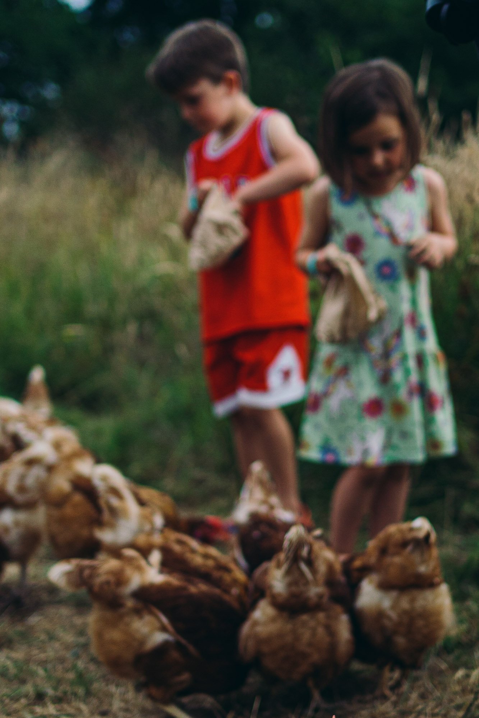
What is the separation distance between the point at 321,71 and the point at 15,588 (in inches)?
395

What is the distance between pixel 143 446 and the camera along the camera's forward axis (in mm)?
3680

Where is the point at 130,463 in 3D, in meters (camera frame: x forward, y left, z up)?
(3.57, 0.56, -0.54)

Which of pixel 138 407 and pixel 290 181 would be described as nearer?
pixel 290 181

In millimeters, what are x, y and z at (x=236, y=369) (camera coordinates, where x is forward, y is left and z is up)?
(2691, 11, -39)

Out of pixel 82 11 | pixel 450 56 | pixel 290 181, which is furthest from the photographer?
pixel 82 11

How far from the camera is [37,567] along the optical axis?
103 inches

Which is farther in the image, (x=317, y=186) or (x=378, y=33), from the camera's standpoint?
(x=378, y=33)

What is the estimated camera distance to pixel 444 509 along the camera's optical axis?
8.68ft

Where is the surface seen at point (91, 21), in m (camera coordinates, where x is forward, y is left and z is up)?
(16.52, 3.50, 8.00)

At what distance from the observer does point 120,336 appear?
15.2ft

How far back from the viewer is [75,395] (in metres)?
4.38

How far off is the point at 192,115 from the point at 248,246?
1.71 ft

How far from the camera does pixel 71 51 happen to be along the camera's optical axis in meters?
15.0

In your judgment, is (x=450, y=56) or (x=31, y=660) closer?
(x=31, y=660)

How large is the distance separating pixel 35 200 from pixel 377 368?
4509 millimetres

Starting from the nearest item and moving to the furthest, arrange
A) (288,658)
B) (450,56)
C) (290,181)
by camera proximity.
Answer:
(288,658), (290,181), (450,56)

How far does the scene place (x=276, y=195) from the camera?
243 cm

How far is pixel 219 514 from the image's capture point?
3.05 metres

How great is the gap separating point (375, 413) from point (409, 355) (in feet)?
0.67

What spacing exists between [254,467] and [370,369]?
0.48 meters

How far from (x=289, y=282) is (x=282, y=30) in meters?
13.5

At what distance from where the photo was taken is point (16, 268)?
514 cm
